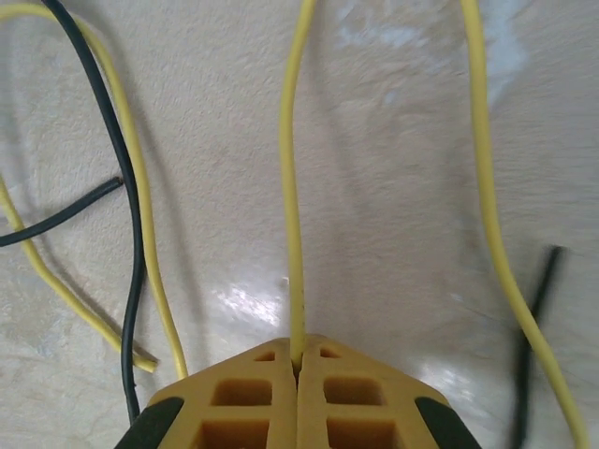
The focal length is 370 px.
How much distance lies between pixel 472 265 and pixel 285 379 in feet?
0.168

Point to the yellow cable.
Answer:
(291, 187)

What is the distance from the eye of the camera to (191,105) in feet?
0.321

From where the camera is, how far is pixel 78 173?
11.2 cm

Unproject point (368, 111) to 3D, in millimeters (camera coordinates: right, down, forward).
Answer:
(17, -26, 87)

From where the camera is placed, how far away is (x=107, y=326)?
120mm

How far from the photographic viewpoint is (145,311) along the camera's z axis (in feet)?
0.378

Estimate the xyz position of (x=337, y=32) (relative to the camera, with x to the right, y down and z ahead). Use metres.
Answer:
(0.009, -0.044, 0.085)

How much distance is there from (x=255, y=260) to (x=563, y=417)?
8.6cm

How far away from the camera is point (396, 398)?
6.4cm

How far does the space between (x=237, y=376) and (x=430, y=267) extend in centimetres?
5.2

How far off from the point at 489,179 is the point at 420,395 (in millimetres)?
49

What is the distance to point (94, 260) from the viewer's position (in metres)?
0.117

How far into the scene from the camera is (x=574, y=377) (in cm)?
8.7

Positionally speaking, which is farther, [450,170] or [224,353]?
[224,353]

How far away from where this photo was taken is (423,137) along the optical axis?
8.5 centimetres

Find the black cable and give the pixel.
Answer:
(132,207)

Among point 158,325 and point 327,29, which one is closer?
point 327,29
